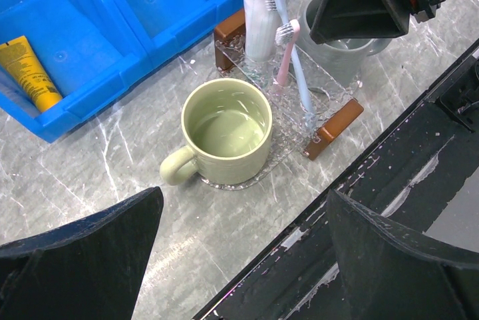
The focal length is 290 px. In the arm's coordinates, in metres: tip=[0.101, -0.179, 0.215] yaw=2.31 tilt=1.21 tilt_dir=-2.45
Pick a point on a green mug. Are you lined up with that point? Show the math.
Green mug: pixel (227, 110)
Spot straight below the gripper: (230, 230)
Offset right in the image ≈ -0.009 m
Offset up in the image ≈ 0.145 m
Image right, in the arm's axes = (cos(yaw), sin(yaw)) = (cos(2.31), sin(2.31)) = (-0.674, 0.739)
Image up, in the arm's axes = (-sin(yaw), cos(yaw)) = (-0.739, -0.674)
Move = offset right × image right + offset up × image up = -0.009 × (-0.674, 0.739) + 0.145 × (-0.739, -0.674) = (-0.101, -0.104) m
Goal = tip + move = (0.101, -0.179) + (-0.101, -0.104) = (0.000, -0.283) m
Distance to move = √((-0.101)² + (-0.104)²) = 0.145 m
Lined up (within 0.02 m)? 0.145 ≥ 0.02, so no
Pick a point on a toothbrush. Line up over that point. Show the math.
Toothbrush: pixel (288, 31)
Spot straight below the gripper: (230, 230)
Offset right in the image ≈ 0.032 m
Offset up in the image ≈ 0.127 m
Image right, in the arm's axes = (cos(yaw), sin(yaw)) = (cos(2.31), sin(2.31)) = (-0.674, 0.739)
Image up, in the arm's axes = (-sin(yaw), cos(yaw)) = (-0.739, -0.674)
Move = offset right × image right + offset up × image up = 0.032 × (-0.674, 0.739) + 0.127 × (-0.739, -0.674) = (-0.115, -0.062) m
Goal = tip + move = (0.101, -0.179) + (-0.115, -0.062) = (-0.014, -0.241) m
Distance to move = √((-0.115)² + (-0.062)²) = 0.131 m
Lined up before the move (within 0.02 m)? 0.131 ≥ 0.02, so no
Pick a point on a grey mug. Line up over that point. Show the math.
Grey mug: pixel (339, 56)
Spot straight below the gripper: (230, 230)
Offset right in the image ≈ 0.116 m
Offset up in the image ≈ 0.192 m
Image right, in the arm's axes = (cos(yaw), sin(yaw)) = (cos(2.31), sin(2.31)) = (-0.674, 0.739)
Image up, in the arm's axes = (-sin(yaw), cos(yaw)) = (-0.739, -0.674)
Move = offset right × image right + offset up × image up = 0.116 × (-0.674, 0.739) + 0.192 × (-0.739, -0.674) = (-0.220, -0.044) m
Goal = tip + move = (0.101, -0.179) + (-0.220, -0.044) = (-0.119, -0.223) m
Distance to move = √((-0.220)² + (-0.044)²) = 0.224 m
Lined up before the move (within 0.02 m)? 0.224 ≥ 0.02, so no
